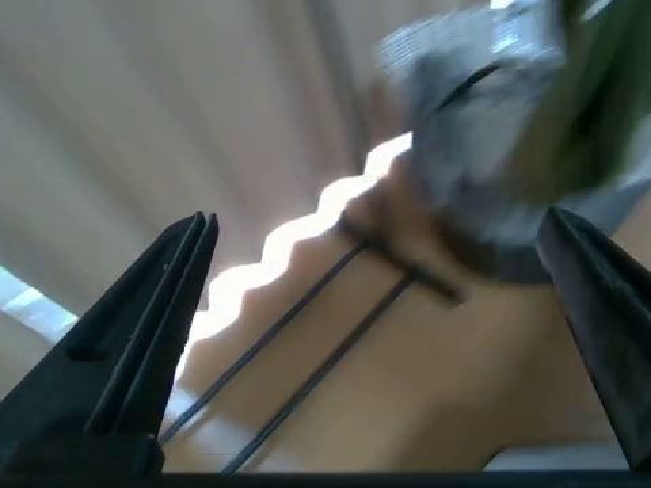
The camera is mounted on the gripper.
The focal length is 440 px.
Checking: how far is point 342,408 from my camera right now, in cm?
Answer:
89.1 cm
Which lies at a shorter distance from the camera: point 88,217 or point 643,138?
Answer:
point 643,138
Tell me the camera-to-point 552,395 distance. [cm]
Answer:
79.5 cm
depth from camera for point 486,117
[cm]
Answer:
65.2 cm
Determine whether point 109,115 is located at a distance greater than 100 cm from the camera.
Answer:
no
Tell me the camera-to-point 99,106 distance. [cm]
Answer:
72.7 cm
